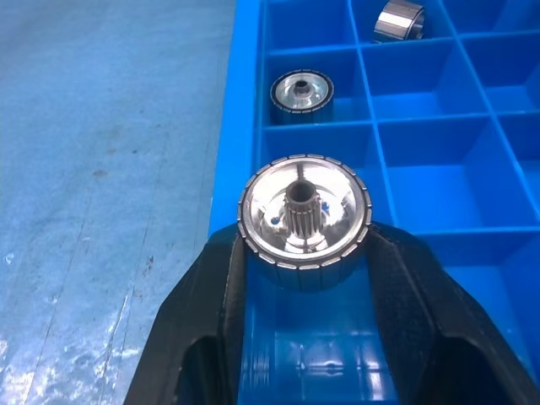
From the lens, the short ribbed roller near (302,200) is about 4 in away.
